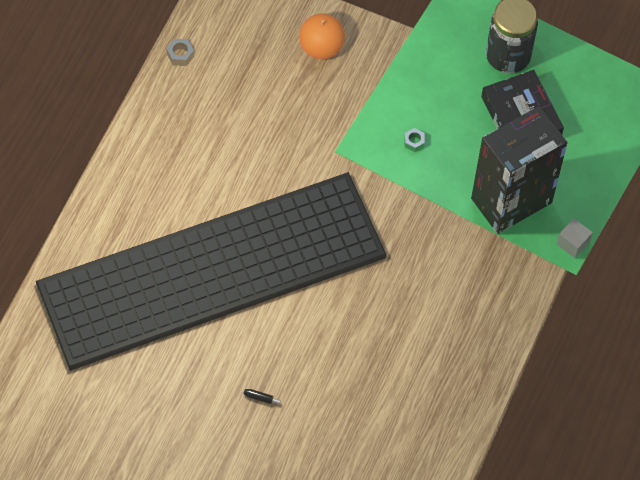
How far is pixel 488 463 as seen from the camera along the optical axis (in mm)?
3663

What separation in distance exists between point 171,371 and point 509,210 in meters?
0.48

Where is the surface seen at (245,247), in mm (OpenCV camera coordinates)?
(-96, 10, 2960)

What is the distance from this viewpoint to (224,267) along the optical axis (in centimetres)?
294.6

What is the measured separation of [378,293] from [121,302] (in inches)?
13.00

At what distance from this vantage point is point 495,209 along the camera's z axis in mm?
2952

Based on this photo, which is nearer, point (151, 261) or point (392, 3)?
point (151, 261)

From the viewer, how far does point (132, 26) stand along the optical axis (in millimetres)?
4003

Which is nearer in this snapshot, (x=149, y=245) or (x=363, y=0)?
(x=149, y=245)

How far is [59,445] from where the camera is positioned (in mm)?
2853

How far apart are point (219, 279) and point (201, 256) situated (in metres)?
0.04

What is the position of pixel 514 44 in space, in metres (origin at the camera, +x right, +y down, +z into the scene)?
(0.257, -0.258, 3.026)

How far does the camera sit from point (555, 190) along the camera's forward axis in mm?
2982

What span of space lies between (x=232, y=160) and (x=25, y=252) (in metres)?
0.87

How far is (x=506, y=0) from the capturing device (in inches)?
119.12

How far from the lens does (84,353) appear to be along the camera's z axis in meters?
2.89
